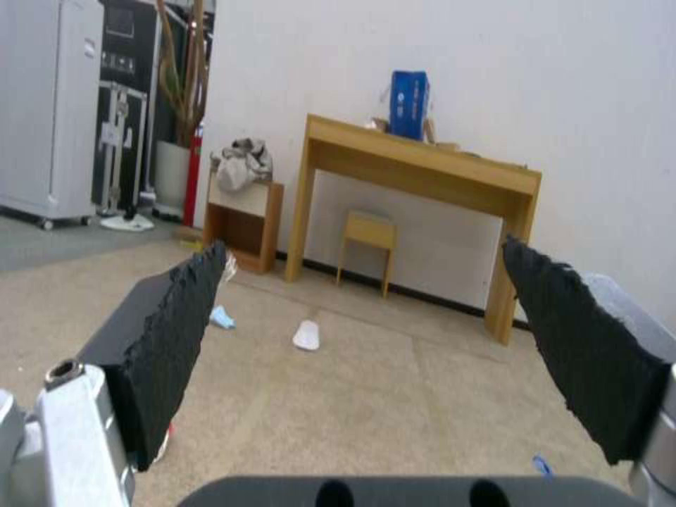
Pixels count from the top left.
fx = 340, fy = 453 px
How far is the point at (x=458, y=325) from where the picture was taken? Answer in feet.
6.9
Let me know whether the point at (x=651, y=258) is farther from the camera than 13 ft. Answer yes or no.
no
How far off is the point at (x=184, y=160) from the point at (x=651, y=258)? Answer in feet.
11.3
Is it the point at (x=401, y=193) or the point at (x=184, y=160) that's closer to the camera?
point at (x=401, y=193)
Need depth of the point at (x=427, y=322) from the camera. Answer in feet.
6.7
